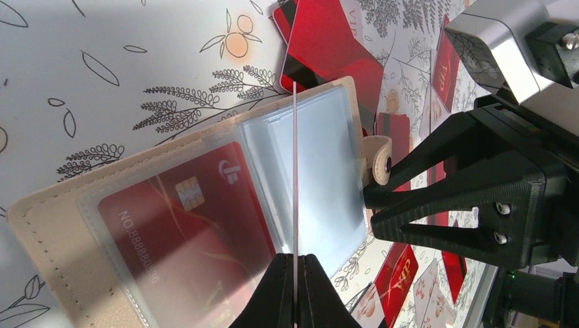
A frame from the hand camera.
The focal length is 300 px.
Tell me the distance from the viewpoint to the point at (314, 251). (Unit: meters) Just the number. 0.150
Of the point at (459, 26) and the point at (60, 79), which one is farther from the camera? point at (459, 26)
Can you measure the point at (60, 79) to the point at (217, 152) in meters? Just the number. 0.052
Out of the point at (428, 165) and the point at (17, 244), which is closer in? point at (17, 244)
